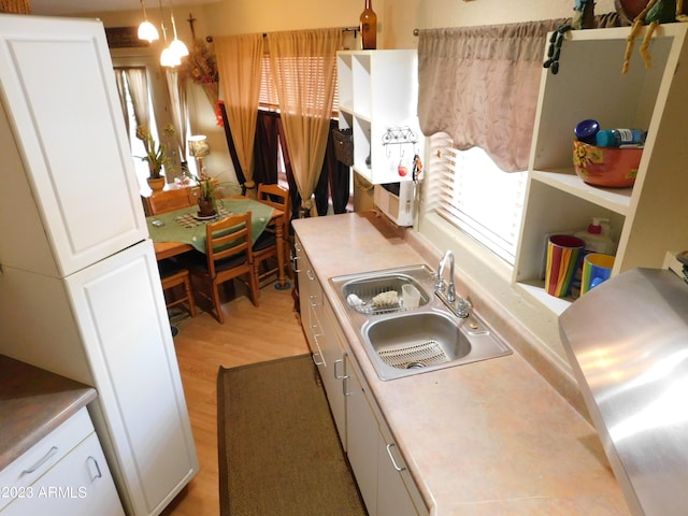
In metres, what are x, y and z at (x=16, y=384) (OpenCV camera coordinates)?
(-1.16, 0.45, 1.51)

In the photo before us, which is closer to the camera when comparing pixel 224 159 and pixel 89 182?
pixel 89 182

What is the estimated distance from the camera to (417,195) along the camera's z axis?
234cm

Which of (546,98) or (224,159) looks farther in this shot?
(224,159)

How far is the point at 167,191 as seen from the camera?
12.9ft

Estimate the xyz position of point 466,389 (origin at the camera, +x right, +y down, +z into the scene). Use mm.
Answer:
(402, 434, 1396)

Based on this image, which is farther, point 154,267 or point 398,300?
point 398,300

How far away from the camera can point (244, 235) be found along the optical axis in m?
3.33

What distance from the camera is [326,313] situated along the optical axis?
2.12 metres

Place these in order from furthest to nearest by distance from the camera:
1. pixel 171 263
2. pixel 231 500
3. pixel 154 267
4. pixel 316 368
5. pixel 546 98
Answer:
1. pixel 171 263
2. pixel 316 368
3. pixel 231 500
4. pixel 154 267
5. pixel 546 98

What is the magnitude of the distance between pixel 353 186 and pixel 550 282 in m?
2.26

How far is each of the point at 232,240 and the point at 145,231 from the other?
1657mm

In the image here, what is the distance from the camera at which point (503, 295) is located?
165 centimetres

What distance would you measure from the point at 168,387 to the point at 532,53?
1835mm

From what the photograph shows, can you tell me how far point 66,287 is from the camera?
52.3 inches

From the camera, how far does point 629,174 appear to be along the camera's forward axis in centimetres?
95

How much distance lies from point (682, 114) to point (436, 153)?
1458 millimetres

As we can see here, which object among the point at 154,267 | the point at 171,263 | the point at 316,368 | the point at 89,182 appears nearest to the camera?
the point at 89,182

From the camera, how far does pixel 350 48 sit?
9.23ft

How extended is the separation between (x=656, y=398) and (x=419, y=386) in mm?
853

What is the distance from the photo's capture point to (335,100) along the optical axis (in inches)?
126

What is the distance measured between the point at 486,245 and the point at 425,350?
529 millimetres

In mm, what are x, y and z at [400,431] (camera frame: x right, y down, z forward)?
(166, 510, 1245)
